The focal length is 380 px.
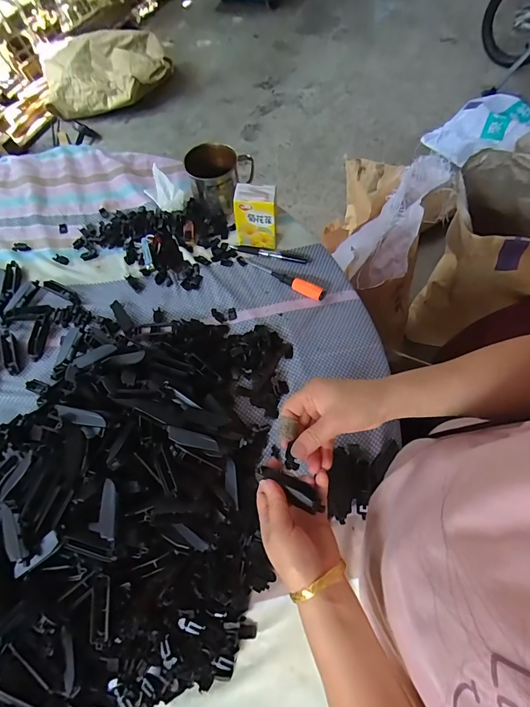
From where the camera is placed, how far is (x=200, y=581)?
1.472 feet

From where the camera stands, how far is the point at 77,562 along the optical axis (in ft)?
1.443

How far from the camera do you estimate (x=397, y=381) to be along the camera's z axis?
37.8cm

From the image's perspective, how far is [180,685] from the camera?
0.421 meters

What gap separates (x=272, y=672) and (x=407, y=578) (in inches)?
10.16

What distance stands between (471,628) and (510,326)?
3.406 feet

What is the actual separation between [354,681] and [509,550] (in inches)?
7.09

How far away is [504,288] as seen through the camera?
3.395ft

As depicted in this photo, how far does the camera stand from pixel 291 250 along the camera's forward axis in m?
0.680

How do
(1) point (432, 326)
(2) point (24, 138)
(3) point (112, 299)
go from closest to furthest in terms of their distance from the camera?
(3) point (112, 299)
(1) point (432, 326)
(2) point (24, 138)

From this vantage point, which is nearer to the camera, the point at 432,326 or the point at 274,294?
the point at 274,294

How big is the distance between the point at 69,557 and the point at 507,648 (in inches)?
17.19

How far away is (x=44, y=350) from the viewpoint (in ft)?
2.046

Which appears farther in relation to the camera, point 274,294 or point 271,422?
point 274,294

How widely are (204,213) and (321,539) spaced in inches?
23.20

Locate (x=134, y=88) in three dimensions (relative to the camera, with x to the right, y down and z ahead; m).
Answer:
(-0.751, -1.522, 2.200)

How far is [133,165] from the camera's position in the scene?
80.3 cm

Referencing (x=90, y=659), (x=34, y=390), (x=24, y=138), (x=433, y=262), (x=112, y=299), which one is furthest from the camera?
(x=24, y=138)

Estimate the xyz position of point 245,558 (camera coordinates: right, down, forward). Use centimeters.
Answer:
(-2.4, 25.3, 47.3)

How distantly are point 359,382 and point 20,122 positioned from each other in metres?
2.742

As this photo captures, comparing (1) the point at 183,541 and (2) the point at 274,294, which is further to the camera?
(2) the point at 274,294

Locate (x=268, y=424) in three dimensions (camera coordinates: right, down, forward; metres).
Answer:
(0.005, 0.102, 0.548)

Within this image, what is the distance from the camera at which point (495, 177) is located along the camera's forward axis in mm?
1081
